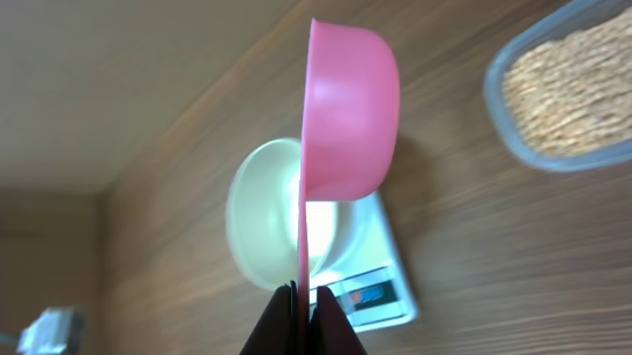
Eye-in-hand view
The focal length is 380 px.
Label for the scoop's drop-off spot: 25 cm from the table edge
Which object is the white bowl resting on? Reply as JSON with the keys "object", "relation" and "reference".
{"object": "white bowl", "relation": "on", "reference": "kitchen scale"}
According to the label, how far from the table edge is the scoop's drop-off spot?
25 cm
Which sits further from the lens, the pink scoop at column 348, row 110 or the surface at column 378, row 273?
The surface at column 378, row 273 is farther.
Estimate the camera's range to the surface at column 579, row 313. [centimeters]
It's roughly 32.1 cm from the lens.
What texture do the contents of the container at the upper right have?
Grainy, like loose grains
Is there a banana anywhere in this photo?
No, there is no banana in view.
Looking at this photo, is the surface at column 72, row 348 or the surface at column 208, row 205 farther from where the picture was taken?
The surface at column 208, row 205 is deeper.
